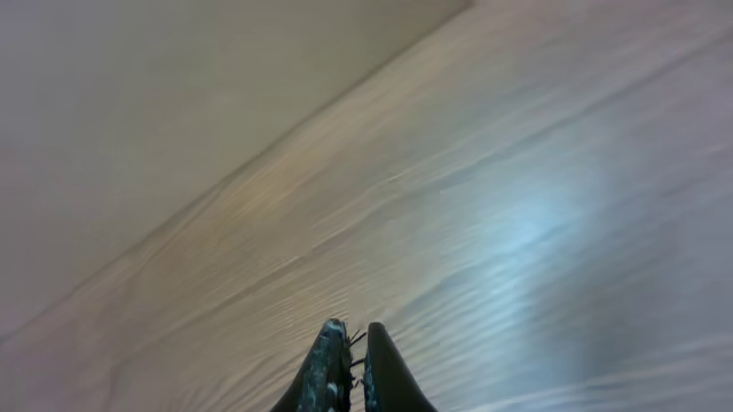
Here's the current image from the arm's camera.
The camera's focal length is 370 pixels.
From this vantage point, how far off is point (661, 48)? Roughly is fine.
About 319 mm
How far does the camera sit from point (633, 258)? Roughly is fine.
About 306 mm
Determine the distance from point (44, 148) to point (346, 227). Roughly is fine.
About 328 mm
